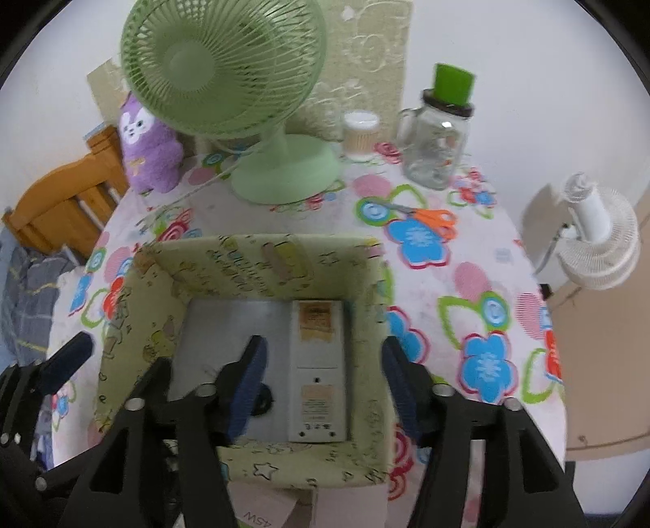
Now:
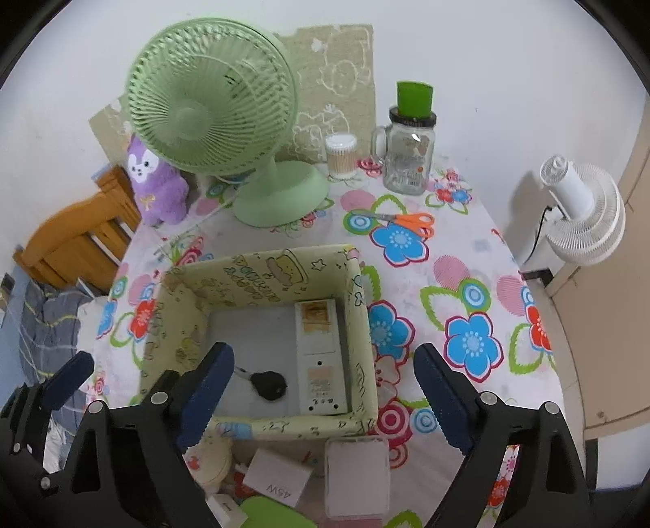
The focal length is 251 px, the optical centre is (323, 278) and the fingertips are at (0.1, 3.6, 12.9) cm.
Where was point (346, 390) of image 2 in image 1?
[347, 416]
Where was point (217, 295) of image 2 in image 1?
[197, 281]
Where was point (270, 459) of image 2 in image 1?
[249, 488]
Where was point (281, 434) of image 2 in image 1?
[270, 481]
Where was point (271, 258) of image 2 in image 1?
[269, 243]
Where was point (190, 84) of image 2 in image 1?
[195, 28]
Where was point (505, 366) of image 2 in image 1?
[518, 394]
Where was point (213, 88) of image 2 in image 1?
[223, 35]
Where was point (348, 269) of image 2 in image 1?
[368, 270]
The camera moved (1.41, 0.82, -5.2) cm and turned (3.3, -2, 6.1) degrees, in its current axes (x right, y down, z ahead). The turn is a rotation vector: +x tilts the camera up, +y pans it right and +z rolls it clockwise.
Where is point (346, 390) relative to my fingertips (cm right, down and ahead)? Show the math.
In image 1: (347, 416)
Lens distortion: too large to triangulate
Depth ≈ 22.1 cm
Right of the camera ≈ 2.2 cm
Down from the camera ≈ 10.7 cm
Offset = (right, down, depth) - fingertips = (2.2, 10.7, 22.1) - (0.1, 3.6, 12.9) = (2.1, 7.1, 9.2) cm
Is that point where the fingertips would close? no
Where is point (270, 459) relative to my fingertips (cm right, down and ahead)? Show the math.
In image 1: (249, 488)
Lens distortion: too large to triangulate
Depth ≈ 18.6 cm
Right of the camera ≈ -5.0 cm
Down from the camera ≈ 17.0 cm
Offset = (right, down, depth) - fingertips = (-5.0, 17.0, 18.6) - (0.1, 3.6, 12.9) = (-5.1, 13.4, 5.7) cm
Is that point where the fingertips would close? no
